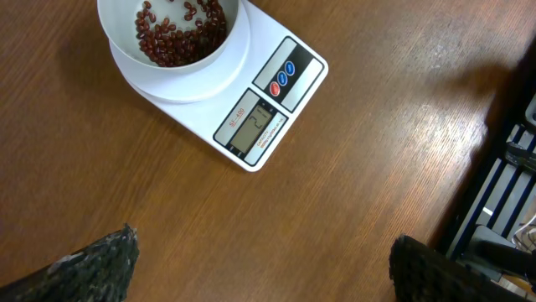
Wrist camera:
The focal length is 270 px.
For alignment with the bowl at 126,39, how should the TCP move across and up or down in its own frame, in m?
In the tool frame, pointing the fingers straight at the bowl at 126,39 calls for a shift of 0.132 meters to the left and 0.056 meters up.
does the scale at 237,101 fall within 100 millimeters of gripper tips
No
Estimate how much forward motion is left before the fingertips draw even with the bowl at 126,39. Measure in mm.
I'd say 201 millimeters.
